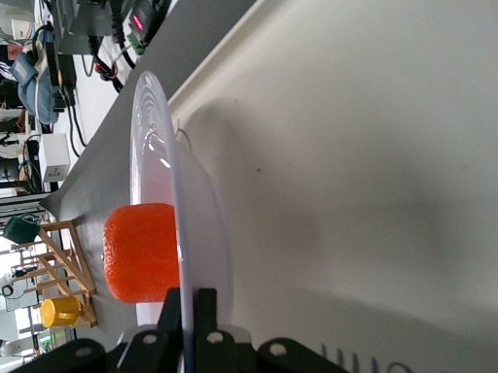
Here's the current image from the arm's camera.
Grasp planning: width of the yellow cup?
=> 0.090 m.
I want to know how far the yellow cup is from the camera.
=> 0.879 m.
